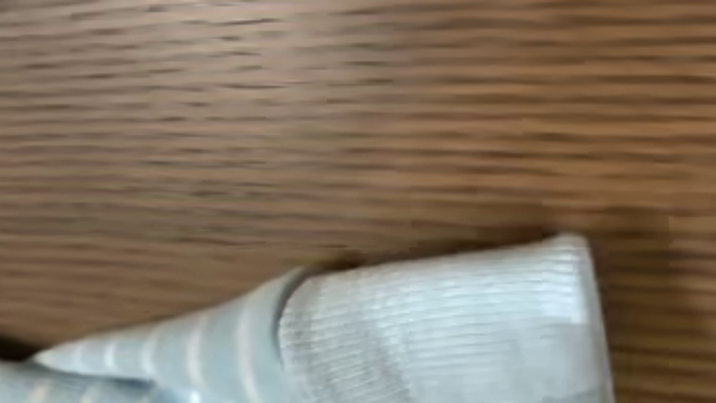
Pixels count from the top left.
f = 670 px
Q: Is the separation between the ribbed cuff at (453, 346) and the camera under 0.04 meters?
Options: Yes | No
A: No
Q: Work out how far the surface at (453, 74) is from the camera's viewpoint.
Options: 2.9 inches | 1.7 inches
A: 2.9 inches
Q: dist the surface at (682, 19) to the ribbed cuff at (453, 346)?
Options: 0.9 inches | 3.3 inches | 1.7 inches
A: 1.7 inches
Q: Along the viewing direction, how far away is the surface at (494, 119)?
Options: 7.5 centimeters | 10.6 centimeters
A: 7.5 centimeters
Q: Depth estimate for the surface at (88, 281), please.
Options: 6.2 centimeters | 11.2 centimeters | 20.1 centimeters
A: 11.2 centimeters
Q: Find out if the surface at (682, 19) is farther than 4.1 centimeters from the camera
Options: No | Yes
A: Yes
